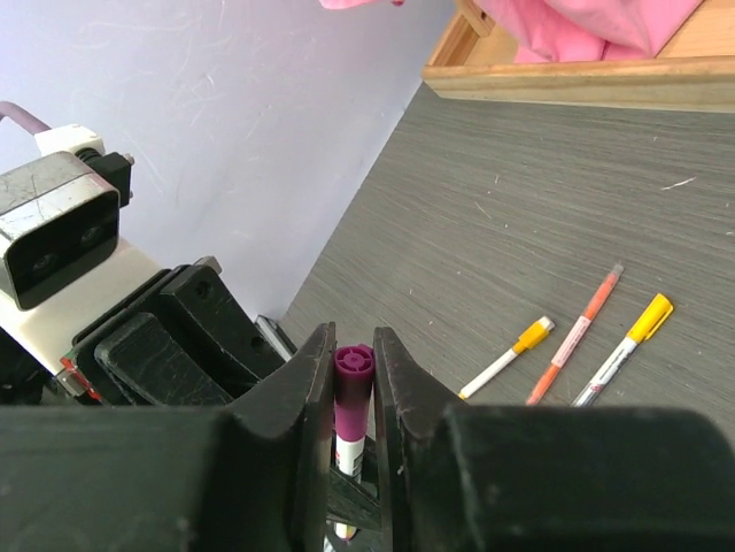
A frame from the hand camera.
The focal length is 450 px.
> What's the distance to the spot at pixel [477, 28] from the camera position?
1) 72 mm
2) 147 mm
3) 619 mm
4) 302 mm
3) 619 mm
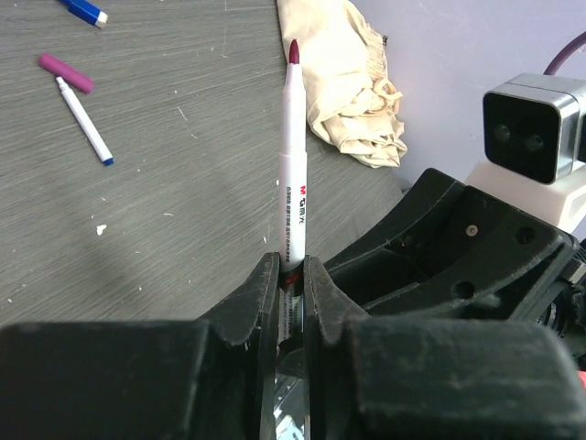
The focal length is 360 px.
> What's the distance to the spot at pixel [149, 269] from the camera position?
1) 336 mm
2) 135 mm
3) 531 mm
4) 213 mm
1) 336 mm
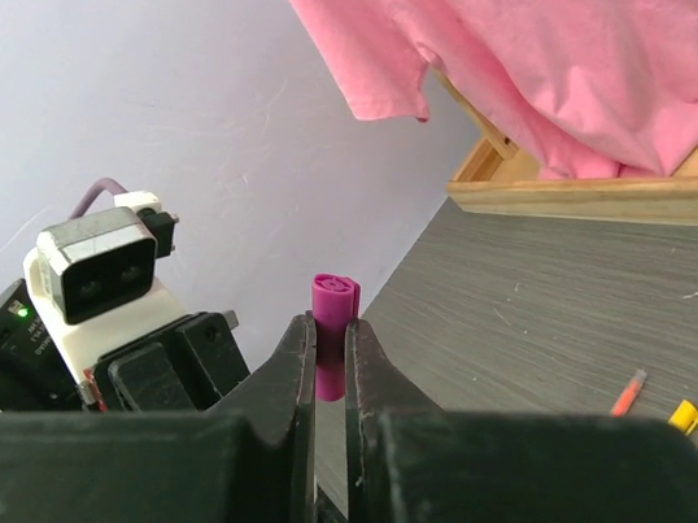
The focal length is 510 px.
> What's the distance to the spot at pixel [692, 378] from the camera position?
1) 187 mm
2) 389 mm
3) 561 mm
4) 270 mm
2) 389 mm
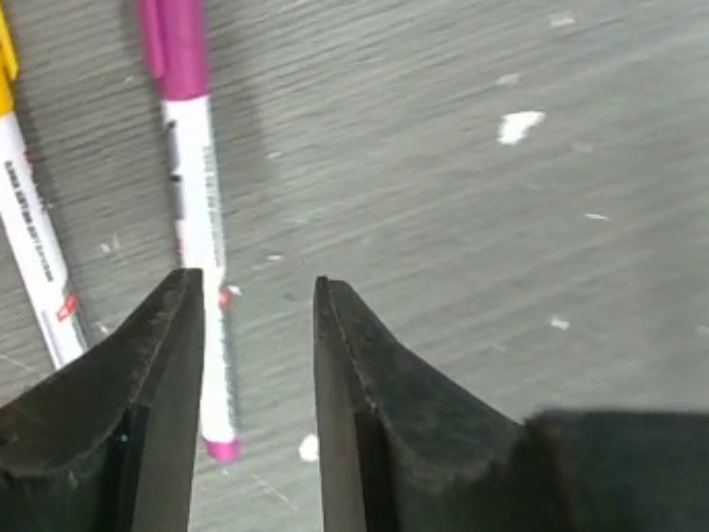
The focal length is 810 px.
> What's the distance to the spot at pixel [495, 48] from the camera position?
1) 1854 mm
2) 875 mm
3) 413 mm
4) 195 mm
4) 195 mm
